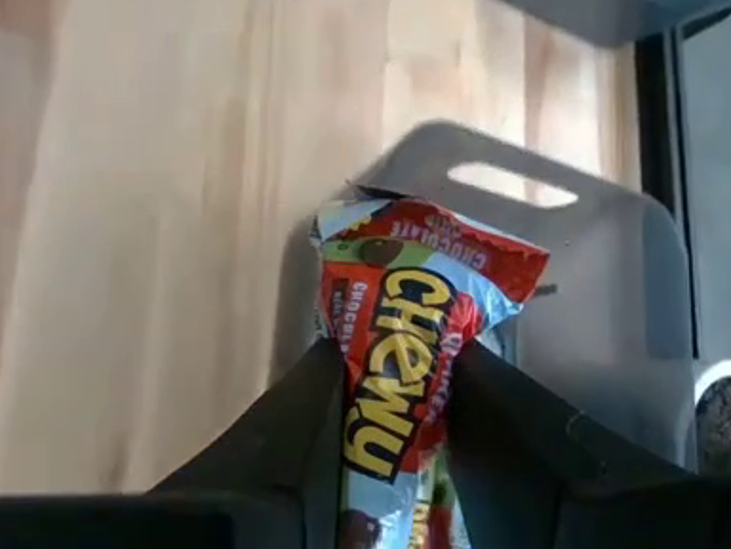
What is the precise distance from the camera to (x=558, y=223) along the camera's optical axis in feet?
0.842

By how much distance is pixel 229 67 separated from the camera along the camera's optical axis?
24.3 cm

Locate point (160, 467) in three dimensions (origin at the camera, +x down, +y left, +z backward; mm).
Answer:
(65, 69, -207)

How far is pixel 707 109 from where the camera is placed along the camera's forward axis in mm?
2120

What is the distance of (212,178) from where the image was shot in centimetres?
23.2

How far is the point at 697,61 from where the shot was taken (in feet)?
6.993

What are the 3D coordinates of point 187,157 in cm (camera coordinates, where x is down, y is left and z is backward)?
(-4.4, 6.7, -22.8)

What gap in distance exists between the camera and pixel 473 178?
0.232m

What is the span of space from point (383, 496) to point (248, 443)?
3.4 centimetres

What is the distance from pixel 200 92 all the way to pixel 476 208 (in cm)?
11.6

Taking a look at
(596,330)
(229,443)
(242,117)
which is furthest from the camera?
(596,330)

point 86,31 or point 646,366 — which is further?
point 646,366

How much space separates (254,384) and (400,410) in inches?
5.69

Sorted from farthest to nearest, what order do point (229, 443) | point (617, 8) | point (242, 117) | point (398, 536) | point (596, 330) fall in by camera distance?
point (617, 8)
point (596, 330)
point (242, 117)
point (398, 536)
point (229, 443)

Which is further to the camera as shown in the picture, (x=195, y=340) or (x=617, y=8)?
(x=617, y=8)

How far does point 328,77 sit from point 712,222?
210.5cm

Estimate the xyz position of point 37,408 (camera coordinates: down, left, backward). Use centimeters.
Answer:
(4.2, 10.3, -18.9)

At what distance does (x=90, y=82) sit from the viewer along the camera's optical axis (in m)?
0.212

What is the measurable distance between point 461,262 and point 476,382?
0.076 feet

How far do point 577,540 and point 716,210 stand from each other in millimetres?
2310

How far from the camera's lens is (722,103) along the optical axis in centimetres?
217.9

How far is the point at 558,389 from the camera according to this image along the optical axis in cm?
28.4

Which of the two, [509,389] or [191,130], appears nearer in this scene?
[509,389]
